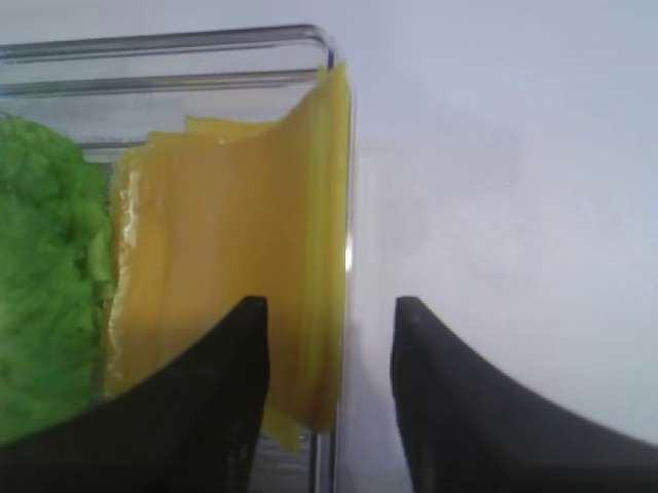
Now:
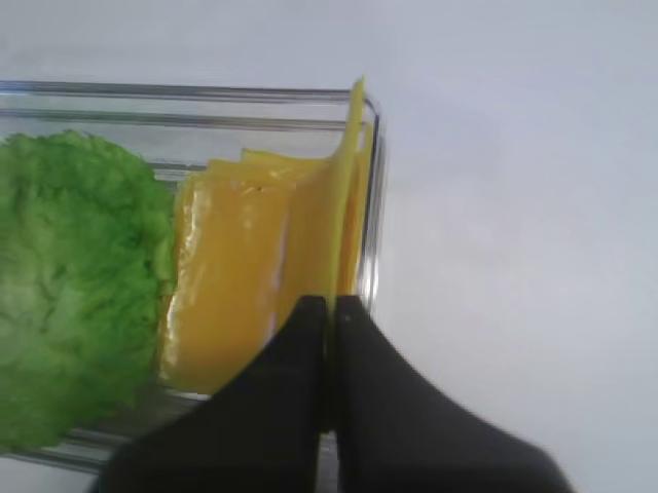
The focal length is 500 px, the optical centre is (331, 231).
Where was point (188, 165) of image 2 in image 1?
[124, 142]
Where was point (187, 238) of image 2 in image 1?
[125, 229]
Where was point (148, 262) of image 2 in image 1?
[81, 261]
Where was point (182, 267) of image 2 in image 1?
[122, 264]
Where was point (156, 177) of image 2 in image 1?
[87, 158]
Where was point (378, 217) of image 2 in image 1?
[357, 185]
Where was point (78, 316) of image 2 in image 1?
[4, 332]
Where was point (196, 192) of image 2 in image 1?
[133, 173]
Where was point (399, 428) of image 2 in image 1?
on the gripper
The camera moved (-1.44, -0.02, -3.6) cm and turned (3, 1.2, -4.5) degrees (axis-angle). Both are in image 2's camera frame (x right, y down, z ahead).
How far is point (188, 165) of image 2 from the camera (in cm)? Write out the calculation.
Same point in image 1: (124, 142)
Lens distortion: small
Corrected for the turn = (124, 142) rotated by (-3, -1.2, 4.5) degrees = (120, 152)
Shift in x = 120 - 188 = -68 px
Pixels from centre = 120 - 331 = -211 px
Depth = (focal length × move right - pixels from centre × move ahead) / shift = (500 × (-1.44) - (-211) × (-3.6)) / (-68) = (-720 - 759.6) / (-68) = -1479.6 / (-68) = 21.8 cm
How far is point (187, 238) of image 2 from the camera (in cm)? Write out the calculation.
Same point in image 1: (125, 229)
Lens distortion: small
Corrected for the turn = (125, 229) rotated by (-3, -1.2, 4.5) degrees = (112, 239)
Shift in x = 112 - 187 = -75 px
Pixels from centre = 112 - 331 = -219 px
Depth = (focal length × move right - pixels from centre × move ahead) / shift = (500 × (-1.44) - (-219) × (-3.6)) / (-75) = (-720 - 788.4) / (-75) = -1508.4 / (-75) = 20.1 cm
